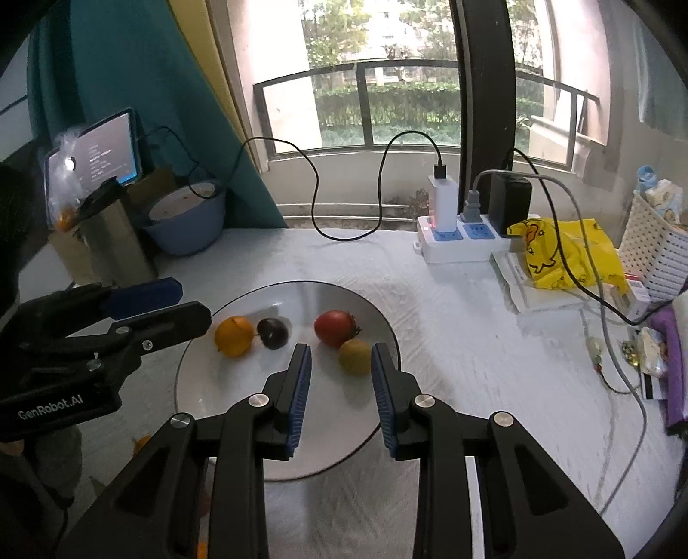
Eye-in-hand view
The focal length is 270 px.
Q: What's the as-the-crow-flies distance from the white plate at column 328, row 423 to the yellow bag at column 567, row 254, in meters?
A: Approximately 0.245 m.
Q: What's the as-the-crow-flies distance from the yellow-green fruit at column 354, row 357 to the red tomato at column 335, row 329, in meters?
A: Approximately 0.030 m.
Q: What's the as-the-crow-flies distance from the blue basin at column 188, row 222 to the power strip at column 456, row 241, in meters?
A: Approximately 0.346 m.
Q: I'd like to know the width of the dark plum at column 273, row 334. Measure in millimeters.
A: Approximately 25 mm.
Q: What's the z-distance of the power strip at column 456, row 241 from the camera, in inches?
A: Approximately 10.6 in.
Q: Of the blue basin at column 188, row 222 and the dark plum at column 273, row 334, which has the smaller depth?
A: The dark plum.
